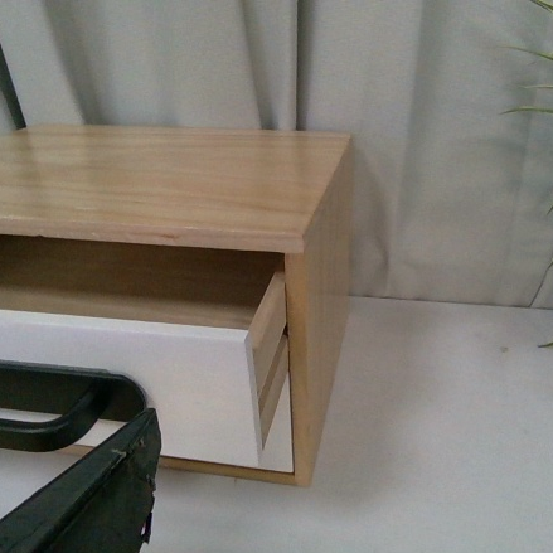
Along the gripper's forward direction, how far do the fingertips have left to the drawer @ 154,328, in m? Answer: 0.108 metres
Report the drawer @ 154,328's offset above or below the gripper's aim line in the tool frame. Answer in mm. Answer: 47 millimetres down
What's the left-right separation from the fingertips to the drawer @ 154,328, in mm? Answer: 78 millimetres to the left
